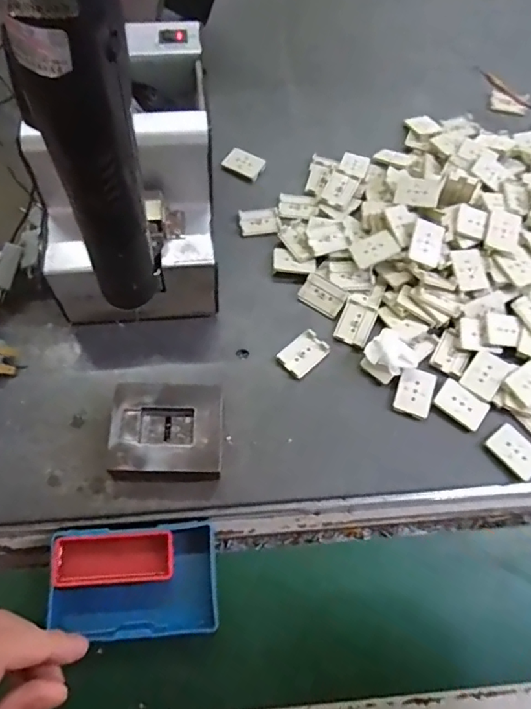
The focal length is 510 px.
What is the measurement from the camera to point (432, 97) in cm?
57.4

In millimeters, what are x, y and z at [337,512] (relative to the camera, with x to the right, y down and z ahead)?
(55, 122, 408)

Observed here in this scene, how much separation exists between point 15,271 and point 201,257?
0.162 metres

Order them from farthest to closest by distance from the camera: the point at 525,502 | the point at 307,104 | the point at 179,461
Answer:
the point at 307,104, the point at 525,502, the point at 179,461

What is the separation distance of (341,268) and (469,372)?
0.448 ft

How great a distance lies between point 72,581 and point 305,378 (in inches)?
8.88

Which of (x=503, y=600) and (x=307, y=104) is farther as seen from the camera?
(x=307, y=104)

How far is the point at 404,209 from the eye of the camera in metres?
0.456

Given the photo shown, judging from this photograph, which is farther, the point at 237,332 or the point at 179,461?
the point at 237,332

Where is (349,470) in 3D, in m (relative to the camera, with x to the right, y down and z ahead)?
(0.063, 0.087, 0.400)

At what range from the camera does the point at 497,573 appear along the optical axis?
43.6cm

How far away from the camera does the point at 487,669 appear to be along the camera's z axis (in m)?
0.417

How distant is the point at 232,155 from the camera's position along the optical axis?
506 mm

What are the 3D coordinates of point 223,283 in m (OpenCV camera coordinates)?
(-0.038, -0.063, 0.453)

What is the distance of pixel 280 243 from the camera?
47.6cm

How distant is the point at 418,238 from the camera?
44.3 cm

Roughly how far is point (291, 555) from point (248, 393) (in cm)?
17.8

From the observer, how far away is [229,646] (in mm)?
467

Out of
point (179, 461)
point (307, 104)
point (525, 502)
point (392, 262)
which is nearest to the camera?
point (179, 461)

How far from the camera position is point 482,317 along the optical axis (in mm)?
440

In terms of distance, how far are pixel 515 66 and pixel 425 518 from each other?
0.531 meters

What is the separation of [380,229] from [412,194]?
45 millimetres
